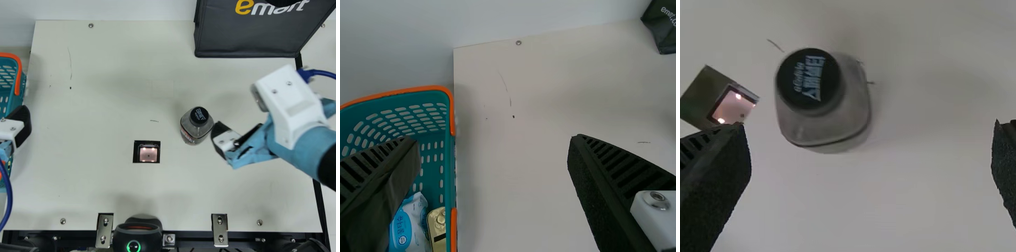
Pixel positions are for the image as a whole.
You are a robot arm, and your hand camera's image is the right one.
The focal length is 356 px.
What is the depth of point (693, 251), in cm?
8.0
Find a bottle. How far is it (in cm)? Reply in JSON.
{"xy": [824, 102], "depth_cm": 20.3}
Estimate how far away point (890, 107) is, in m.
0.370
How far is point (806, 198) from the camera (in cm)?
34.8
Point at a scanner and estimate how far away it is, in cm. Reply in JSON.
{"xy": [717, 100], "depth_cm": 36.3}
